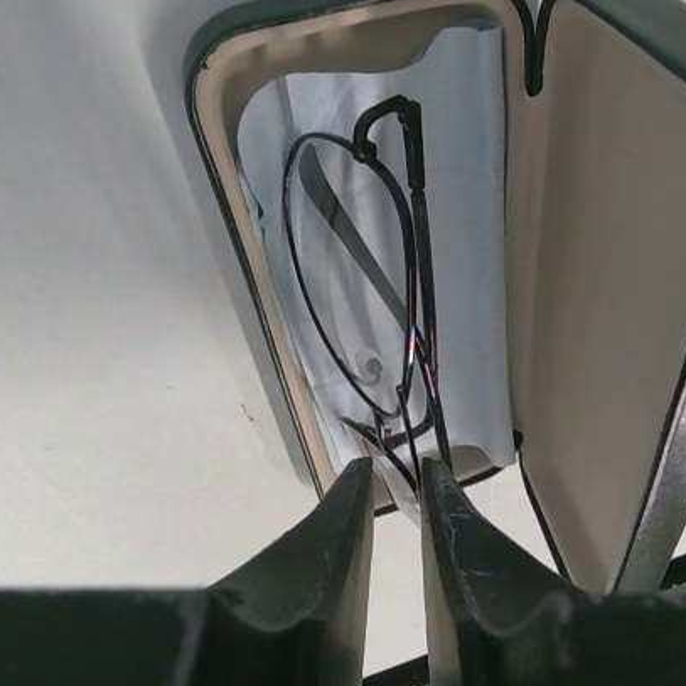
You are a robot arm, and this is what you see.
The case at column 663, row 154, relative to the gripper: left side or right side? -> right
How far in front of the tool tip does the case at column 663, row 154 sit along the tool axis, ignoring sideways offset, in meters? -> 0.006
